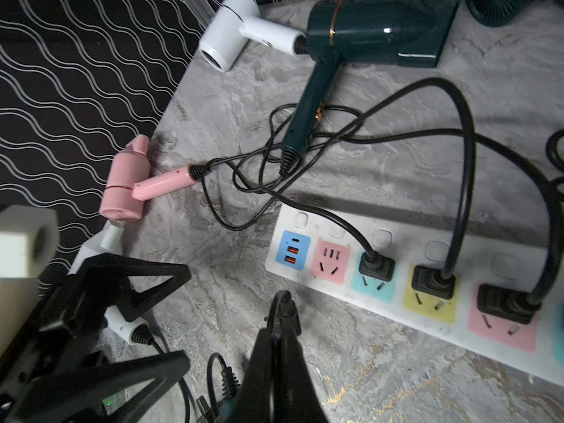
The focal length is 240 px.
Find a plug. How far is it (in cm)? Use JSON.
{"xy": [428, 282], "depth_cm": 18.0}
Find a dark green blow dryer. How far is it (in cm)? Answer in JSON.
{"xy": [369, 31], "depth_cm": 26.8}
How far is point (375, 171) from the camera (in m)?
0.265
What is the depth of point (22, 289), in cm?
16.1
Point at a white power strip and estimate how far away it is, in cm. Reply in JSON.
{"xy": [313, 249], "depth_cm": 24.1}
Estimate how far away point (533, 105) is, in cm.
21.3
